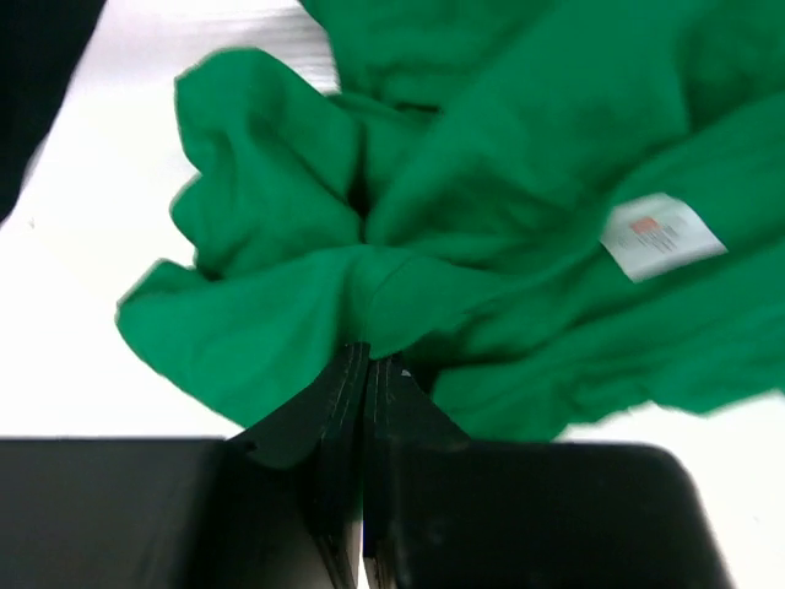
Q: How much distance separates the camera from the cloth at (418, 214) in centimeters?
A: Approximately 15.6 cm
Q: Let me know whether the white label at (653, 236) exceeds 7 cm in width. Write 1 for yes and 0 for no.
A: 0
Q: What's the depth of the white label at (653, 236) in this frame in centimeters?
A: Approximately 16.0 cm
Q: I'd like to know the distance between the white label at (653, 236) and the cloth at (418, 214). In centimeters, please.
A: Approximately 7.9 cm
